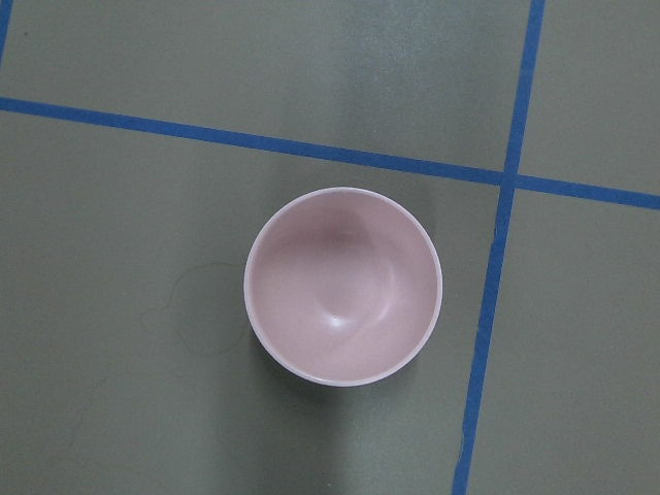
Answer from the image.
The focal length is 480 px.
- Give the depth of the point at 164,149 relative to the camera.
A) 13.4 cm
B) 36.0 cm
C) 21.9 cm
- B
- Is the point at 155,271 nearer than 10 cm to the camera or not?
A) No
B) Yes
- A
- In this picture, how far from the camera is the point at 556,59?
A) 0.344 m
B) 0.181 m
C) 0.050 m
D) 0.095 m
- A
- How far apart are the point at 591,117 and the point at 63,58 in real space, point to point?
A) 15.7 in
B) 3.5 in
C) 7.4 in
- A
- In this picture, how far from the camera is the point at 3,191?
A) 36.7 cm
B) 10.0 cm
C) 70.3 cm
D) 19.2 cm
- A
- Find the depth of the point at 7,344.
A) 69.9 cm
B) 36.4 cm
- B
